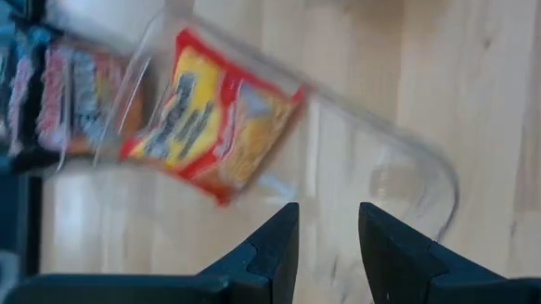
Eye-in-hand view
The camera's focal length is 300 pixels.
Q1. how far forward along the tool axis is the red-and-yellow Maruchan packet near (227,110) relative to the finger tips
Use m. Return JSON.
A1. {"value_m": 0.193}

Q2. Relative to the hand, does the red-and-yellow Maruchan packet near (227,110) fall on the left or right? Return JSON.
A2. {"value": "left"}

